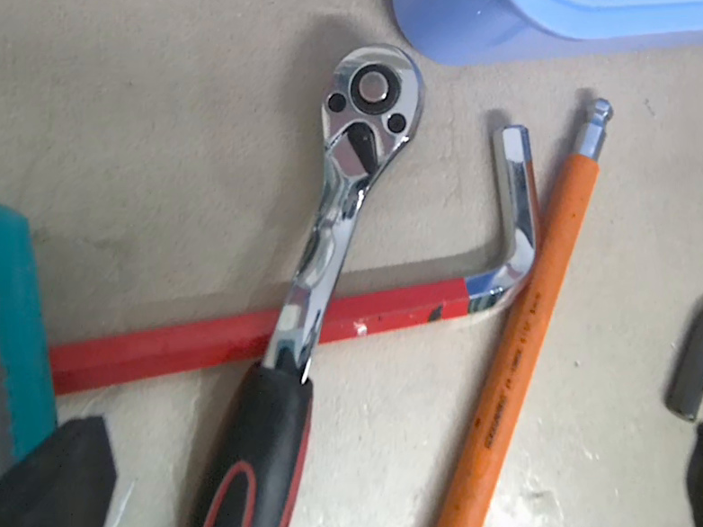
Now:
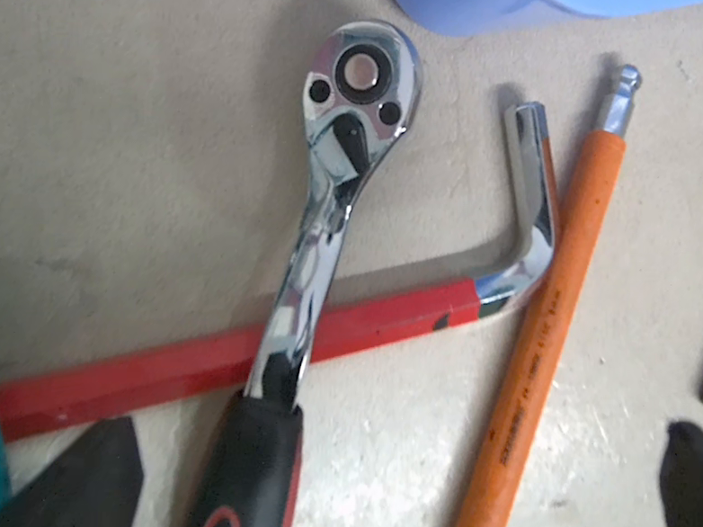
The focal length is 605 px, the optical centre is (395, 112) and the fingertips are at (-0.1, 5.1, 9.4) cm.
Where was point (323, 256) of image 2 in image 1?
[336, 241]
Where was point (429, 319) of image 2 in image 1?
[424, 311]
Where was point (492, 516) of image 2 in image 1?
[476, 496]
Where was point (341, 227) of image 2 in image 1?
[352, 215]
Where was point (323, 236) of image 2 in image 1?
[337, 220]
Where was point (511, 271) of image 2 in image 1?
[498, 272]
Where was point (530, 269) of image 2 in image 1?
[516, 270]
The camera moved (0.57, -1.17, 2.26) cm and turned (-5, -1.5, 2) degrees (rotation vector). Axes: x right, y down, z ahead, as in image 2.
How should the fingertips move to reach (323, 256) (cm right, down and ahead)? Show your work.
Same point in image 1: (336, 241)
Lens distortion: small
Without the rotation = (336, 241) rotated by (5, 1.5, -2) degrees = (356, 188)
Parallax in y = 188 - 256 = -68 px
Pixels from centre = 188 - 112 = 76 px
Depth = (focal length × move down - pixels from centre × move ahead) / parallax = (605 × (-1.17) - 76 × 2.26) / (-68) = (-707.85 - 171.76) / (-68) = -879.61 / (-68) = 12.9 cm
Right of the camera ≈ -1.5 cm
Down from the camera ≈ 2.9 cm
From the fingertips = (right, down, depth) - fingertips = (-1.5, 2.9, 12.9) - (-0.1, 5.1, 9.4) = (-1.4, -2.2, 3.5) cm
Between the fingers? no
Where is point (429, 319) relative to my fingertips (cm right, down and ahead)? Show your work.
Same point in image 1: (424, 311)
Lens distortion: small
Without the rotation = (424, 311) rotated by (5, 1.5, -2) degrees = (445, 253)
Parallax in y = 253 - 319 = -66 px
Pixels from centre = 253 - 112 = 141 px
Depth = (focal length × move down - pixels from centre × move ahead) / parallax = (605 × (-1.17) - 141 × 2.26) / (-66) = (-707.85 - 318.66) / (-66) = -1026.51 / (-66) = 15.6 cm
Right of the camera ≈ 0.9 cm
Down from the camera ≈ 5.0 cm
From the fingertips = (right, down, depth) - fingertips = (0.9, 5.0, 15.6) - (-0.1, 5.1, 9.4) = (1.0, -0.1, 6.2) cm
Between the fingers? no
